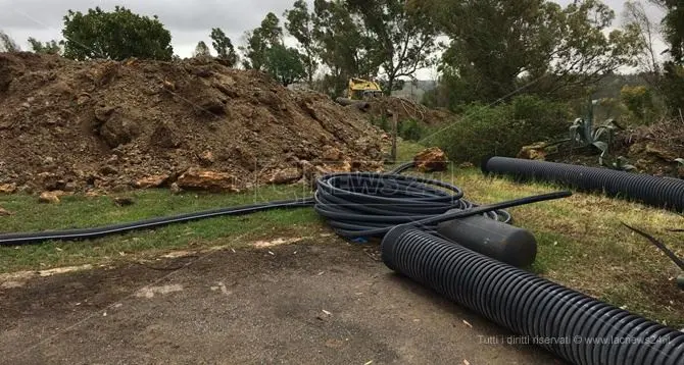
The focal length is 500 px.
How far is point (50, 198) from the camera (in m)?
5.615
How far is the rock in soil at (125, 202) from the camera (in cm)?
551.2
